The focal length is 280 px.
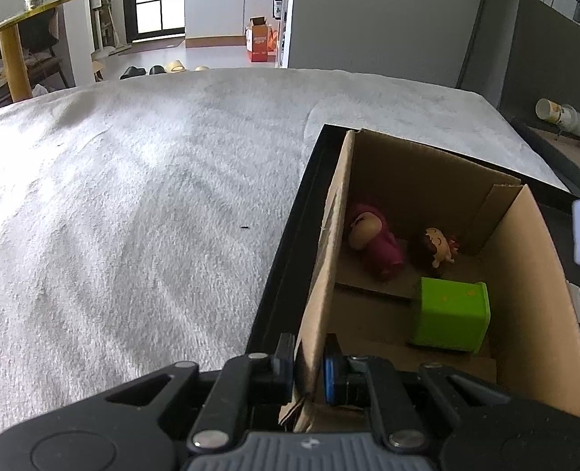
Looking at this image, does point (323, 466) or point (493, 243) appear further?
point (493, 243)

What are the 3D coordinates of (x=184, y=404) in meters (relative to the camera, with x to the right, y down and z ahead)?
(-0.031, 0.047, 0.065)

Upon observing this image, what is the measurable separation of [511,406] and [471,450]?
0.02 meters

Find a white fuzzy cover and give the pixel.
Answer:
[112,195]

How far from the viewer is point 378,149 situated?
197mm

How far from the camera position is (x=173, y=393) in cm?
6.3

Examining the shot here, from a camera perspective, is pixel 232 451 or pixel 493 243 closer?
pixel 232 451

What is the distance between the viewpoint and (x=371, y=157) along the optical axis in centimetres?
20.2

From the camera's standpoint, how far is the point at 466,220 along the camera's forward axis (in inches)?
7.99

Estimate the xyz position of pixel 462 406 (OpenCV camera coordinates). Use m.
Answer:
(0.044, 0.043, 0.052)

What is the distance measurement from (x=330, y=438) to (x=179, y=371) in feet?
0.17

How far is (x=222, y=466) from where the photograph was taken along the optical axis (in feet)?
0.13

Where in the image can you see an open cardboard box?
(534, 285)

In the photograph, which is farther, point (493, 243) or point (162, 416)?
point (493, 243)

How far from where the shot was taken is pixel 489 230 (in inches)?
7.79

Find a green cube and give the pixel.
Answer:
[451, 316]

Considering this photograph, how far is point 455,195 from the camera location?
196 mm

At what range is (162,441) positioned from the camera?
0.04 meters

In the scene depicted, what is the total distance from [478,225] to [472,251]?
28 mm

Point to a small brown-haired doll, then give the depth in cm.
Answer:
[437, 247], 20.3 cm

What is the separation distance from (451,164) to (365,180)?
7.0cm
